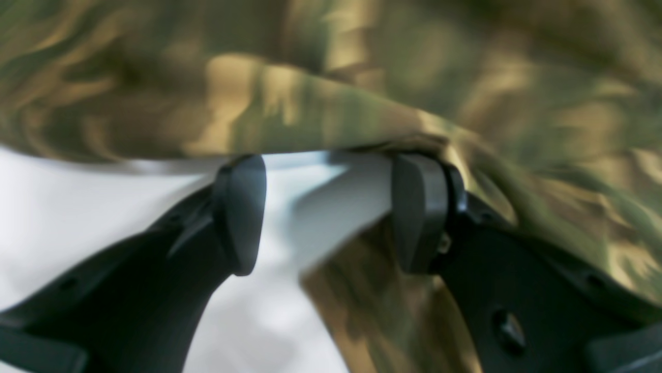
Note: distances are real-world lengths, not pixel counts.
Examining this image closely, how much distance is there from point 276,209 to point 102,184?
75 mm

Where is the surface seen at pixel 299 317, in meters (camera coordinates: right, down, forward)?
(-0.017, 0.059, 0.130)

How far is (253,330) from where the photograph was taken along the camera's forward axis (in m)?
0.129

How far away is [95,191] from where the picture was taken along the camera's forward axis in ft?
0.392

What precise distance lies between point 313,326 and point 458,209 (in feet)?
0.291

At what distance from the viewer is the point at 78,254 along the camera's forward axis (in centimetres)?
11.9

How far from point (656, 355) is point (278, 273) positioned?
118mm

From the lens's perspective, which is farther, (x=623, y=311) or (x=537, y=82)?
(x=537, y=82)

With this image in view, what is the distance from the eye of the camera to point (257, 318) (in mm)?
129

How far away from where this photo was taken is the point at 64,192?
0.390 feet

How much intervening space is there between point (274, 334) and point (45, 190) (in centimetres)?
11.8

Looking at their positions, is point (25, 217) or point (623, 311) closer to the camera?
point (623, 311)

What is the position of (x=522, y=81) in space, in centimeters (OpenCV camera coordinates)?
(8.4, -4.9, 12.6)

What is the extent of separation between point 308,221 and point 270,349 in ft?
0.206

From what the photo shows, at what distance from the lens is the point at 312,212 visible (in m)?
0.120

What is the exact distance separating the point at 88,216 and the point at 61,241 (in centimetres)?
1.5

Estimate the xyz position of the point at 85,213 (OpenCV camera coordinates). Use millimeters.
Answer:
(-108, 10, 119)

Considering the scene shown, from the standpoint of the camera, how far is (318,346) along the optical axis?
12.9cm

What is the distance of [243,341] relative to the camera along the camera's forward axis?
0.128m

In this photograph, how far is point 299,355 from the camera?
0.129m
